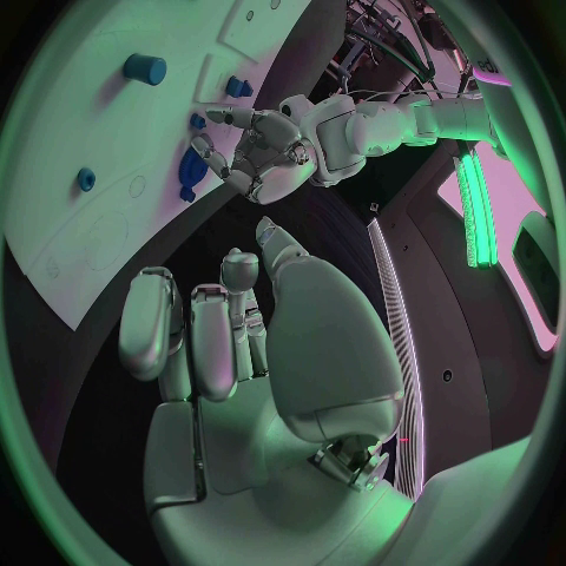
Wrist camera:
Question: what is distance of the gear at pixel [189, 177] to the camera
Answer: ~19.9 centimetres

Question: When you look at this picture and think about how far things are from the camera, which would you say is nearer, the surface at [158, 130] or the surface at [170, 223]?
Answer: the surface at [158, 130]

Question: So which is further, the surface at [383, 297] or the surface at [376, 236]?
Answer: the surface at [376, 236]

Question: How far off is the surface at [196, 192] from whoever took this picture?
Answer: ~26.6 centimetres

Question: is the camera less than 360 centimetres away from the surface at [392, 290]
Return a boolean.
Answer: true

